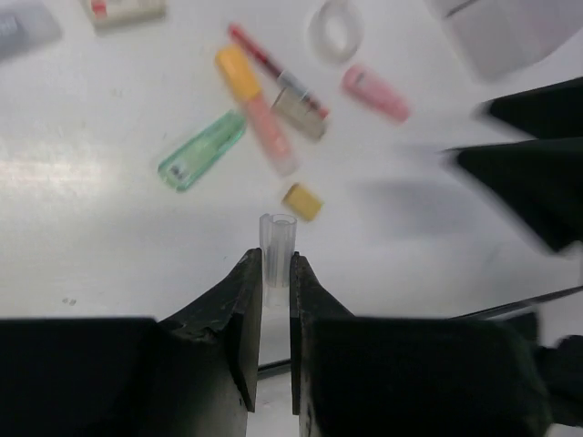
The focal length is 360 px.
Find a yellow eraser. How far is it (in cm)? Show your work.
Pixel: (301, 201)
Endpoints: (288, 190), (317, 213)
Size in the image = sqrt((317 - 288)^2 + (213 - 190)^2) = 37 px
Actual size ≈ 3.5 cm
Distance from the camera = focal length * actual size / size in the image = 360 * 3.5 / 37 = 34.1 cm
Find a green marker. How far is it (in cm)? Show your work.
Pixel: (202, 150)
Endpoints: (165, 183), (241, 113)
Size in the image = sqrt((241 - 165)^2 + (183 - 113)^2) = 103 px
Actual size ≈ 8.7 cm
Distance from the camera = focal length * actual size / size in the image = 360 * 8.7 / 103 = 30.4 cm
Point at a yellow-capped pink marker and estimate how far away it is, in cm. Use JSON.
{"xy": [257, 109], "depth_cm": 30.5}
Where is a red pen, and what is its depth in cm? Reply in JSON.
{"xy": [273, 68], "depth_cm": 31.6}
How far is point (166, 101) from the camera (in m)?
0.284
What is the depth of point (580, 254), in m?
0.571
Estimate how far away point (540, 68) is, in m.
0.500
